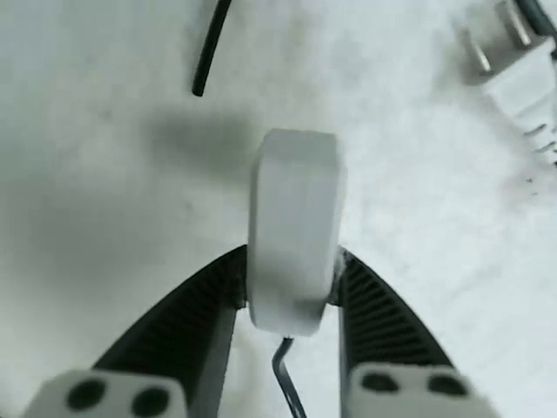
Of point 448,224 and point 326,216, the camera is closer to point 326,216.
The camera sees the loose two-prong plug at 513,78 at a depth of eleven centimetres.
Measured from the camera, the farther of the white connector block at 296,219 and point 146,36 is point 146,36.
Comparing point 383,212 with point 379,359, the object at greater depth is point 383,212.
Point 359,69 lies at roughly thirteen centimetres from the camera.
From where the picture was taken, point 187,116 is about thirteen centimetres away.
